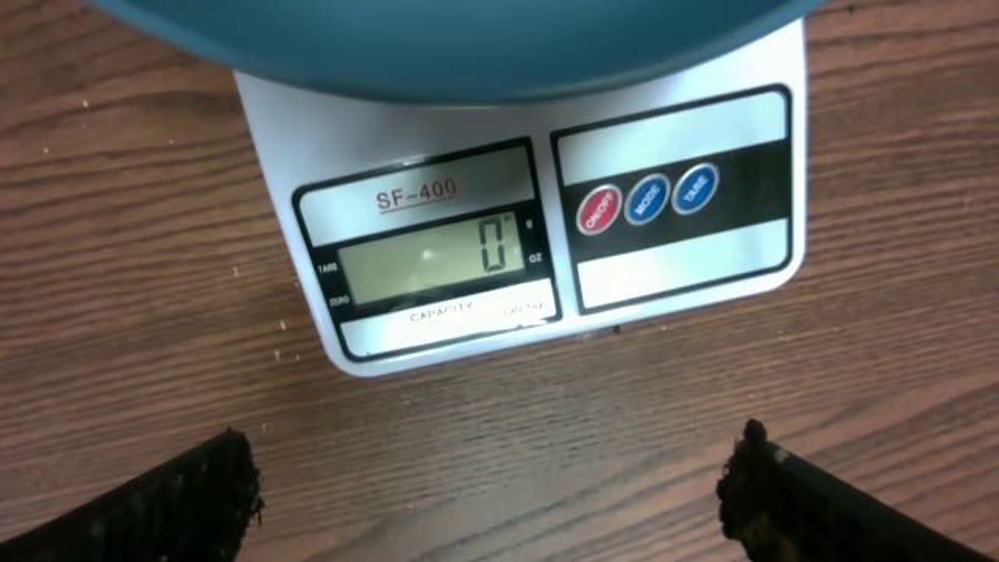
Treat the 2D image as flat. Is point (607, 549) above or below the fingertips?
below
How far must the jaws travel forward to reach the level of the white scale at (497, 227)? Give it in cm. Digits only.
6.9
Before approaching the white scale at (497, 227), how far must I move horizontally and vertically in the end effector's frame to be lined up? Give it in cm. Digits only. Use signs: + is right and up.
(-0.1, 2.2)
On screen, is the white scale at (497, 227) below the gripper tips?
no
